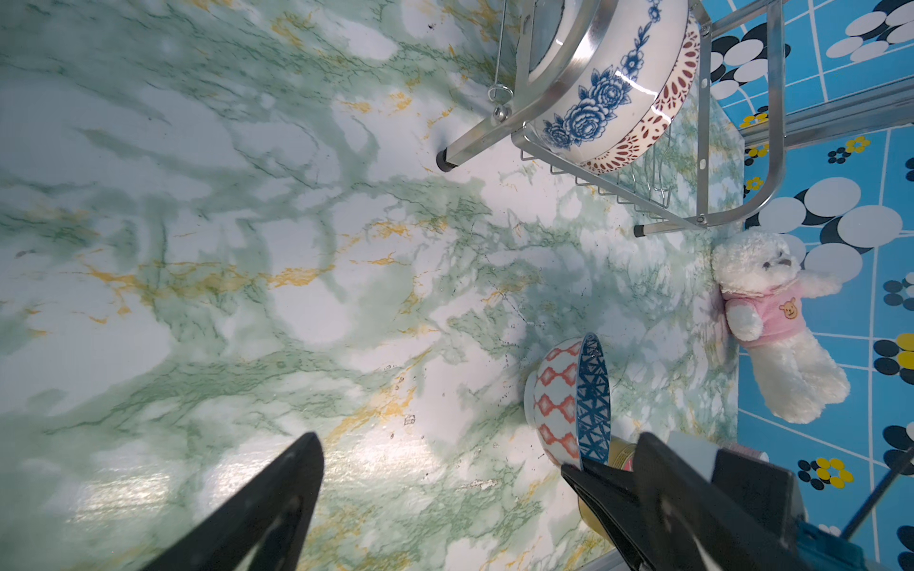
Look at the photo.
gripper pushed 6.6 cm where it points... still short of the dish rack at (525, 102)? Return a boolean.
true
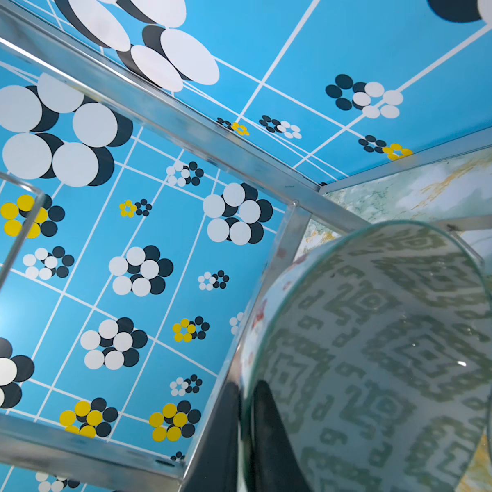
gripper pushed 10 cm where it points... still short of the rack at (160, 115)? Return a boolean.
false
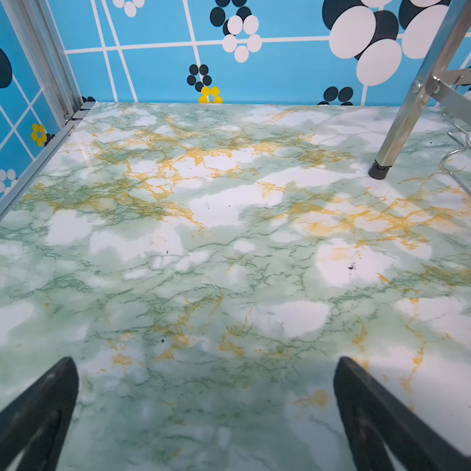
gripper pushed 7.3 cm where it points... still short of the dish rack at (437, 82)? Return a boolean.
true
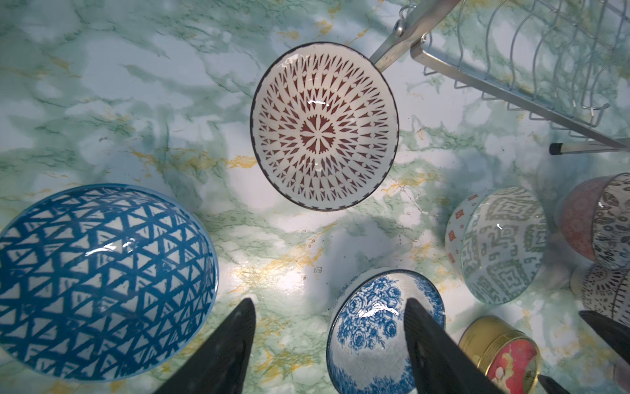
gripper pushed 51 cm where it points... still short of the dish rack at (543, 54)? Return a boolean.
false
